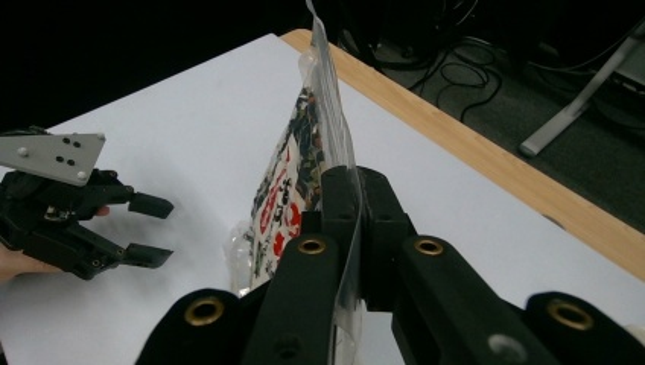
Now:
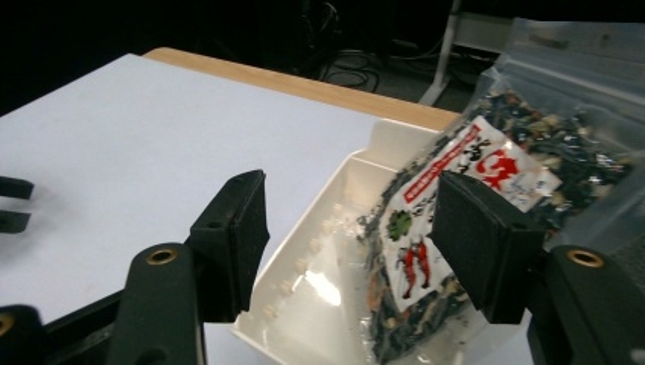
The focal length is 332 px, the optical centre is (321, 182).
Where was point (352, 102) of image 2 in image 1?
[528, 186]
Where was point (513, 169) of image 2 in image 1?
out of view
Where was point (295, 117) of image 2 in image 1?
[462, 197]
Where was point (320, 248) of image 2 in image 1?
out of view
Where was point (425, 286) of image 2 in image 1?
out of view
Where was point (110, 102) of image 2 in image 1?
[249, 101]
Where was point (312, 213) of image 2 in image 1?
out of view
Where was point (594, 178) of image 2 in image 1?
out of view
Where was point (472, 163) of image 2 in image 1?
out of view
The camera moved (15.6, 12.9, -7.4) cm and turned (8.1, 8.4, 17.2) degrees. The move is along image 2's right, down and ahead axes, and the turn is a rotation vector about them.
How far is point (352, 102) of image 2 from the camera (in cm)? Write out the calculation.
Same point in image 1: (528, 186)
Lens distortion: small
Corrected for the turn = (528, 186) rotated by (-8.1, -8.4, -17.2) degrees = (466, 180)
Shift in x = 466 - 352 = 114 px
Pixels from centre = 466 - 321 = 145 px
Depth = (focal length × move right - pixels from centre × move ahead) / shift = (332 × 15.6 - 145 × (-7.4)) / 114 = (5179.2 - (-1073)) / 114 = 6252.2 / 114 = 54.8 cm
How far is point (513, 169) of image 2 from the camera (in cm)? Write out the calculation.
Same point in image 1: out of view, so can't triangulate
Depth by eye ≈ 18.8 cm
